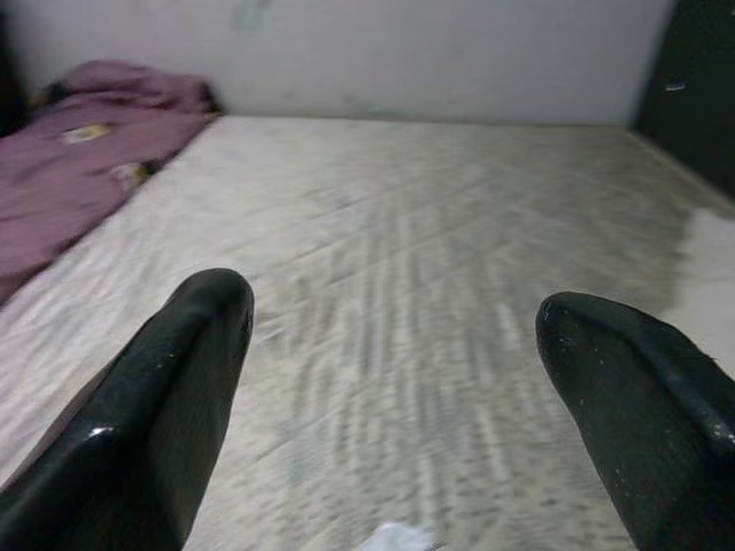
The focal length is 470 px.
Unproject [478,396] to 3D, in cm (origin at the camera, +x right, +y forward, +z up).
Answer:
(12.5, 54.5, -14.1)

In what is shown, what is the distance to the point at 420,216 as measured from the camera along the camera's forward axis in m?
0.900

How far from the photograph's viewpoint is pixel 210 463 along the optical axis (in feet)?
0.276

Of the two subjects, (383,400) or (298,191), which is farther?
(298,191)

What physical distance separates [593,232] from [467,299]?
1.122ft

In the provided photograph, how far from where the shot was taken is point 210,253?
2.573 feet

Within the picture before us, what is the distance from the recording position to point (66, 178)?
0.959 m

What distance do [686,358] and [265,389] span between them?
52.3cm

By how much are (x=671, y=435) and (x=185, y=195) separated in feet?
3.299

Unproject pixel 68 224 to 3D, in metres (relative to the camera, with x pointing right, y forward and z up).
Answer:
(-0.536, 0.826, 0.091)

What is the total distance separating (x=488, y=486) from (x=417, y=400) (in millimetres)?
121

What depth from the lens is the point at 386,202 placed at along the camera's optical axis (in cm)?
94.1

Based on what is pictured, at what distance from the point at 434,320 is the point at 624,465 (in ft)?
1.903

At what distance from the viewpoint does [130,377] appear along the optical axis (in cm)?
6.4

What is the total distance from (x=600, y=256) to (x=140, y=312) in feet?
2.427

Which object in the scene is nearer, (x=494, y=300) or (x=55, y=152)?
(x=494, y=300)

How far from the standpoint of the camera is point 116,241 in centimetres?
81.3

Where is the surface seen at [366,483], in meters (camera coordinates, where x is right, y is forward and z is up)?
(-0.004, 0.454, -0.202)

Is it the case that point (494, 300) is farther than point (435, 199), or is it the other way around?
point (435, 199)

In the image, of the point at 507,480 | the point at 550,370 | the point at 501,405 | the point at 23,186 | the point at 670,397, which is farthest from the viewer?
the point at 23,186

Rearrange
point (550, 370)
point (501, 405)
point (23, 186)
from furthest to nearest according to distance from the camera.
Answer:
1. point (23, 186)
2. point (501, 405)
3. point (550, 370)

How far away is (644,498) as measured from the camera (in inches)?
2.80

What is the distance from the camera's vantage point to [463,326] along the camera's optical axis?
0.644 m
